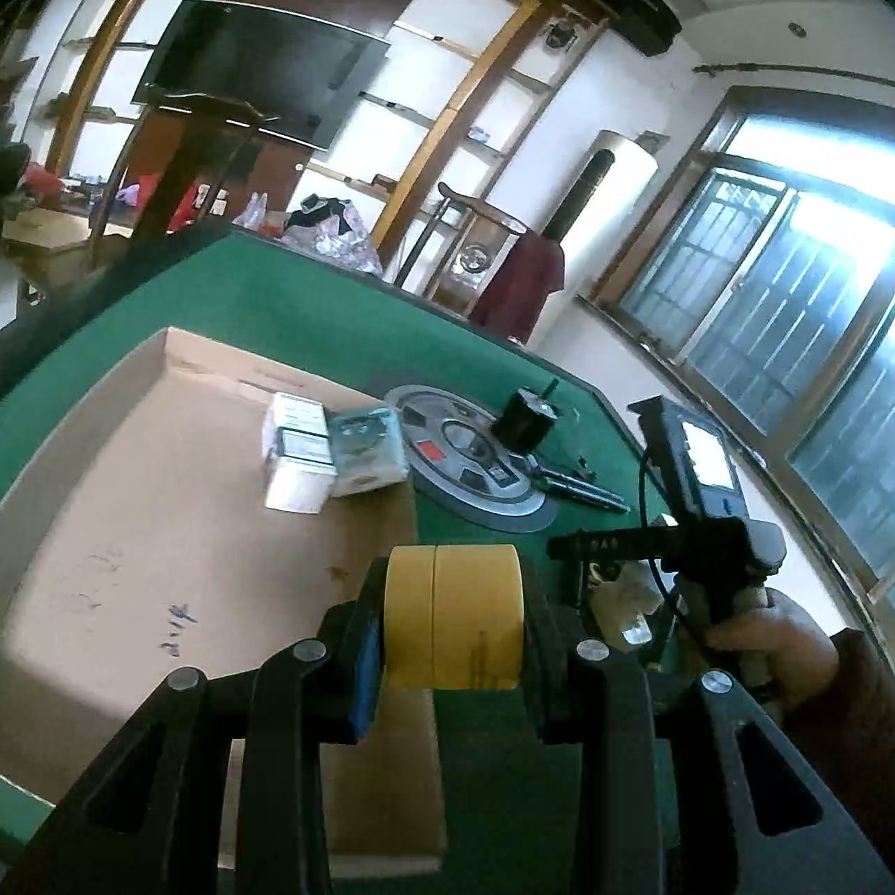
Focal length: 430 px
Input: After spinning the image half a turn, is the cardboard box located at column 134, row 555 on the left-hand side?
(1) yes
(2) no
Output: (2)
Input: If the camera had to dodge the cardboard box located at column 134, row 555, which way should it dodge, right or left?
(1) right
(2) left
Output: (1)
